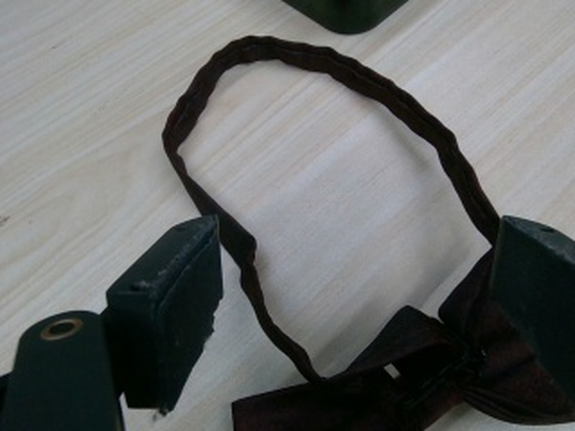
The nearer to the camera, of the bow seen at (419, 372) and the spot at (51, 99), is the bow seen at (419, 372).
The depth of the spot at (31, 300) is 16 centimetres.
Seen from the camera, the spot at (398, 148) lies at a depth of 16 centimetres.
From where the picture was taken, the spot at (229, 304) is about 15 centimetres away.
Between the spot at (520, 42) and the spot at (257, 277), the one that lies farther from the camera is the spot at (520, 42).
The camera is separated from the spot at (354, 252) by 15 centimetres.
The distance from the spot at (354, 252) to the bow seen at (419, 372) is 6 centimetres.
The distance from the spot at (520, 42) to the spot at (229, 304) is 18 centimetres.
